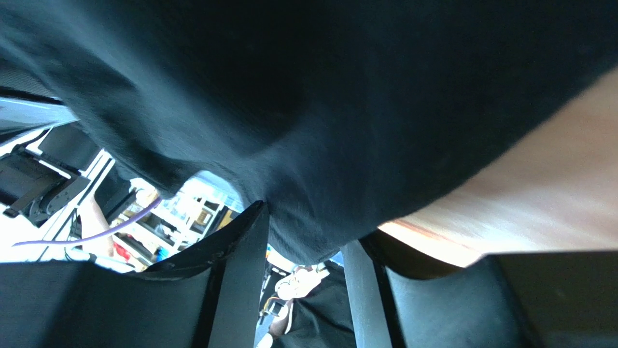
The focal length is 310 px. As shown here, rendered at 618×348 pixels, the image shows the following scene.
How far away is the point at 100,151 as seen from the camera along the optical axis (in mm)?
444

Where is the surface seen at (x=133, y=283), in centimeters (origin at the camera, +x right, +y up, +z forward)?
(-2.4, -1.5, 4.3)

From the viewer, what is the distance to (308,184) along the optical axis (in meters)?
0.12

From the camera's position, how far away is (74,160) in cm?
41.4

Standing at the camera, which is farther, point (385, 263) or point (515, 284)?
point (385, 263)

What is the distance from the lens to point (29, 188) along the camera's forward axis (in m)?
0.38

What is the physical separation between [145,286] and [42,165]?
18.83 inches

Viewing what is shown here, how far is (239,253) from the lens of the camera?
3.63 inches

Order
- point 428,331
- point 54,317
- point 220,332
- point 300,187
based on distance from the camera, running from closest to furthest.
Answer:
point 54,317 < point 428,331 < point 220,332 < point 300,187

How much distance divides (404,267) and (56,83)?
0.18 meters

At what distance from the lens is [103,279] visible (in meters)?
0.04

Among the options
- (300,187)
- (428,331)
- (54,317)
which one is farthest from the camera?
(300,187)

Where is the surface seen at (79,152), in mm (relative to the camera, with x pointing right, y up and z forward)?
(-305, 28, 418)

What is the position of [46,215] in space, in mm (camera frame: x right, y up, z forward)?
(-331, -54, 393)

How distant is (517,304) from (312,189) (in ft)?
0.31

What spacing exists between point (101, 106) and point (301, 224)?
11.8 cm

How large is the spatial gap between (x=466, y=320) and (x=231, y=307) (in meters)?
0.06

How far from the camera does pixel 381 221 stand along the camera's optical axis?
10.9 cm

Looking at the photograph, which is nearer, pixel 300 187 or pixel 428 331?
pixel 428 331

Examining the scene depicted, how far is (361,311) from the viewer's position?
0.10 meters

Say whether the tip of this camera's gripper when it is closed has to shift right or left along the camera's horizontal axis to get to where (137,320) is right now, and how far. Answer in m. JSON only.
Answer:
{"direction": "left", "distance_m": 0.024}

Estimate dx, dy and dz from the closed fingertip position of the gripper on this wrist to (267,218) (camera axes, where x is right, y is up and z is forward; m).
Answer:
(-0.018, -0.005, 0.004)

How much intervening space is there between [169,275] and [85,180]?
1.520 ft

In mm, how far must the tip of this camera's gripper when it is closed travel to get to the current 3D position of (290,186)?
21

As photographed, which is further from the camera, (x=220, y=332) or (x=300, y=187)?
(x=300, y=187)

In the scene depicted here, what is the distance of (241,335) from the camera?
3.76 inches
